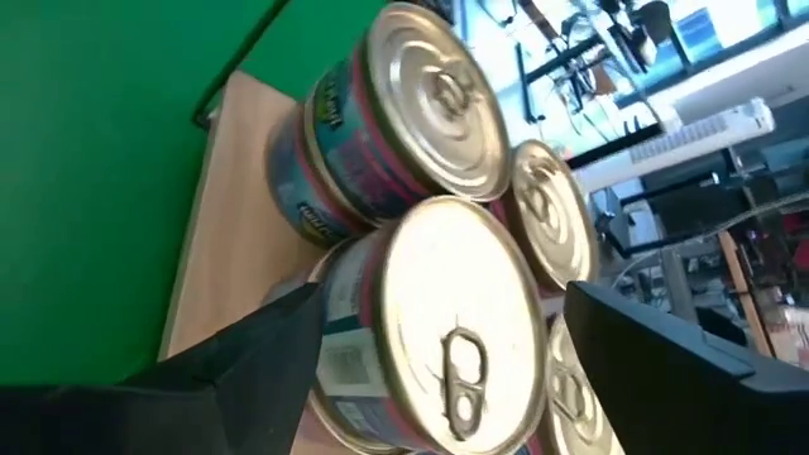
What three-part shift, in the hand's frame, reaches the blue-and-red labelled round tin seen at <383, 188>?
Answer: 0.8 inches to the left / 0.6 inches up / 2.3 inches forward
